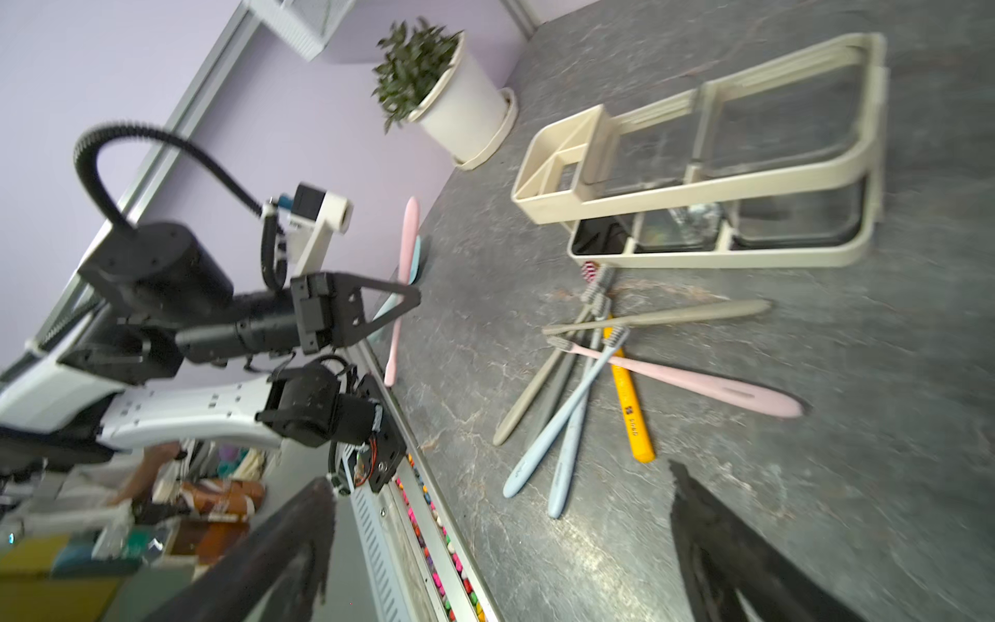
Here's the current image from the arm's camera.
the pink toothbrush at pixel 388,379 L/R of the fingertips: left
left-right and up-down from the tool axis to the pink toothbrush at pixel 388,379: 136 millimetres to the left, 175 millimetres down
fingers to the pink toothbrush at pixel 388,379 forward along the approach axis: 272 millimetres
